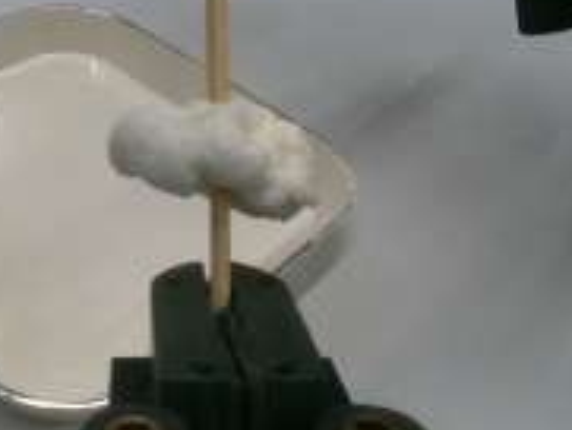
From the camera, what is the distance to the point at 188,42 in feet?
1.05

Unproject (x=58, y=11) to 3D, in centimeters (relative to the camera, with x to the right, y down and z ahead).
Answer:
(-9.1, -8.2, 27.2)

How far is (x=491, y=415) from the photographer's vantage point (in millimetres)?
208

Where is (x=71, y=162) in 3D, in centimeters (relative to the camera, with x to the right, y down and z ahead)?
(-7.4, -1.9, 23.1)

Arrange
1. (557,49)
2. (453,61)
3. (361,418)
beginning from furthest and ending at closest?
(557,49), (453,61), (361,418)

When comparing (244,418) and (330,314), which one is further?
(330,314)

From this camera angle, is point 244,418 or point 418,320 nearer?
point 244,418

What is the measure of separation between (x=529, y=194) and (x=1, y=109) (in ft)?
0.69

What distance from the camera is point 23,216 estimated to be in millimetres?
207

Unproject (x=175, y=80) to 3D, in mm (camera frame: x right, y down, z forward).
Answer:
(-44, -53, 272)

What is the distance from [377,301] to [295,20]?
0.616ft

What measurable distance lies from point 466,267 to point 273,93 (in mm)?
111

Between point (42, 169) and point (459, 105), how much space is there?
200 millimetres

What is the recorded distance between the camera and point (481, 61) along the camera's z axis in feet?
1.26

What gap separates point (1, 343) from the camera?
17.1 cm

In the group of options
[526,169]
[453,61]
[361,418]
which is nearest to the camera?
[361,418]

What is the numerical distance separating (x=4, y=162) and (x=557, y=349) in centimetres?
19.1

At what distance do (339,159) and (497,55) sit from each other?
18.0 cm

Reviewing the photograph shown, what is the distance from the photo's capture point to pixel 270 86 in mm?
311

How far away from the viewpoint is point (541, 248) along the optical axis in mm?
277

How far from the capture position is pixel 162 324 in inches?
3.45

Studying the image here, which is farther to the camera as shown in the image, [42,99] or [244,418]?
[42,99]

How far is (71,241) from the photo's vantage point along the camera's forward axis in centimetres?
20.5
